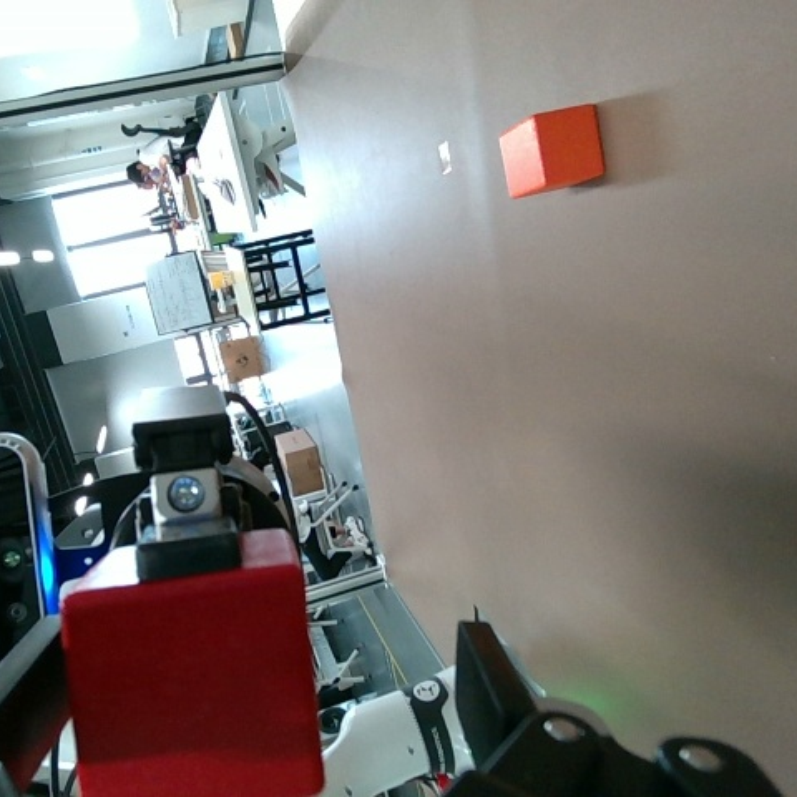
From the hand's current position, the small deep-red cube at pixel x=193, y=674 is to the left.
